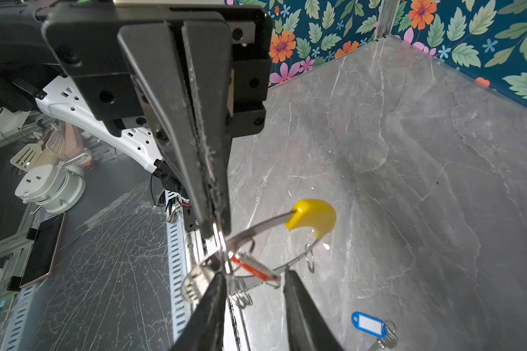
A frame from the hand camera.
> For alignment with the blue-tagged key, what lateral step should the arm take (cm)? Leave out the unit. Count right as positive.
17.3
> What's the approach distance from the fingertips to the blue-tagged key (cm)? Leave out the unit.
11.3
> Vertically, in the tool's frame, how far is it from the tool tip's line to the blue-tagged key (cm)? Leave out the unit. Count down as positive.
25.9
